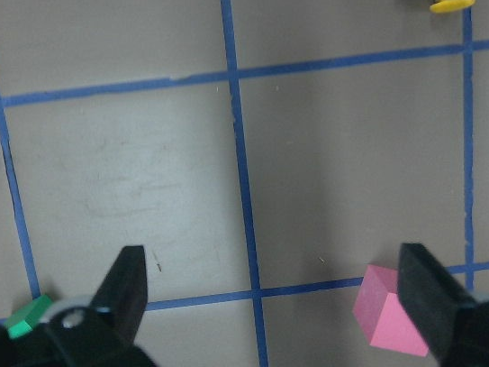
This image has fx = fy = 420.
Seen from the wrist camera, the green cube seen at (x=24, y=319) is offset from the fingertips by 23.0 cm left.
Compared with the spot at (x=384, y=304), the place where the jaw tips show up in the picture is higher.
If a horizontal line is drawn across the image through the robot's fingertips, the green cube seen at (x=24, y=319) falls below it.
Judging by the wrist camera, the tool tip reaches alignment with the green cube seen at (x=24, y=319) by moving down.
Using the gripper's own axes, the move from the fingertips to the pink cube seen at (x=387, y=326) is 12.6 cm right, 18.3 cm down and 22.0 cm forward.
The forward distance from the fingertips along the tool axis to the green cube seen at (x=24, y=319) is 21.8 cm.
